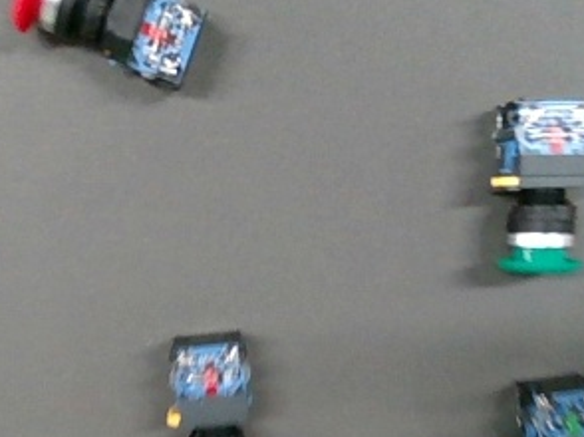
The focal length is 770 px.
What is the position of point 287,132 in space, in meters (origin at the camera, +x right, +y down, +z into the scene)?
(-0.003, -0.040, 0.375)

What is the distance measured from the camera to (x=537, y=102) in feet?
1.217

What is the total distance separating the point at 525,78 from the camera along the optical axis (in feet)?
1.268

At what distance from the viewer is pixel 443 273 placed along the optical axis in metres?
0.388

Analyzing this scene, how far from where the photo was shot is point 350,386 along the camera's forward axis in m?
0.386

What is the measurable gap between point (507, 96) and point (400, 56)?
0.055 m

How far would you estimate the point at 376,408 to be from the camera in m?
0.389

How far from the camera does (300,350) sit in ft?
1.254

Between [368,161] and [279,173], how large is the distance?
43 millimetres

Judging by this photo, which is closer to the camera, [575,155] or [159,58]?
[159,58]

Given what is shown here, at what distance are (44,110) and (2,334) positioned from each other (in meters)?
0.111

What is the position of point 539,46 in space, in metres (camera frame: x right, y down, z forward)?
(0.115, -0.080, 0.386)

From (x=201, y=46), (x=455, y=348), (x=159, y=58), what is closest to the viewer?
(x=159, y=58)

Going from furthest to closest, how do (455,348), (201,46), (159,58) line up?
(455,348), (201,46), (159,58)

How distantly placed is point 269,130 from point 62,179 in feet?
0.332

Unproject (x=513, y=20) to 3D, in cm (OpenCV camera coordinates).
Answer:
(10.2, -9.1, 38.4)

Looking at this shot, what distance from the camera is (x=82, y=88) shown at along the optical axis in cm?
36.2

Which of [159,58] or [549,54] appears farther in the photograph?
[549,54]

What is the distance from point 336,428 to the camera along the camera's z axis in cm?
38.7

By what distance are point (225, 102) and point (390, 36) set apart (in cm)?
8.3

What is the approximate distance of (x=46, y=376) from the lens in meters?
0.368

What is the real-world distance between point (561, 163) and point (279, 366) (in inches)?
6.41
